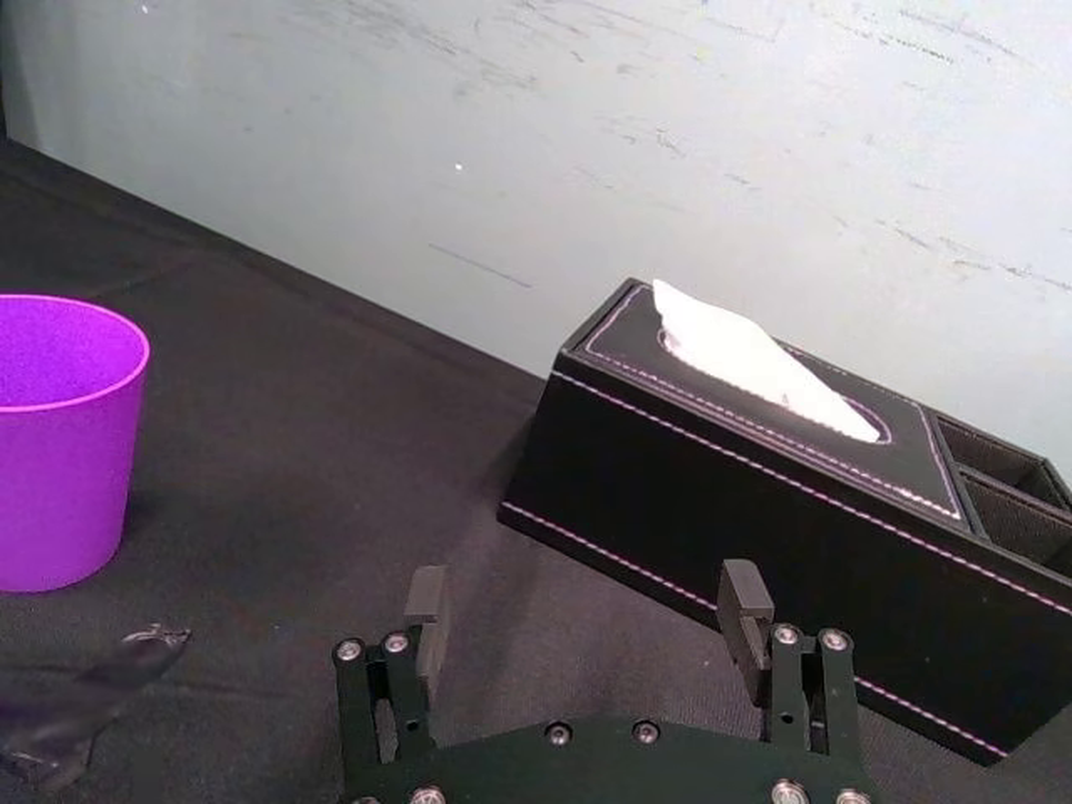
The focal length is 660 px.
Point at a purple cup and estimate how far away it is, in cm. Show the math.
Position in the image: (72, 355)
Edge pixels: (74, 300), (74, 582)
Size in the image = 582 − 300 = 282 px
Physical size ≈ 9.4 cm
Depth = focal length × physical size ÷ size in the image = 660 × 9.4 ÷ 282 = 22.0 cm
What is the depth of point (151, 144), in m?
0.790
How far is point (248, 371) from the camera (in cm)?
35.0
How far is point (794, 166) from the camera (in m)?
0.563
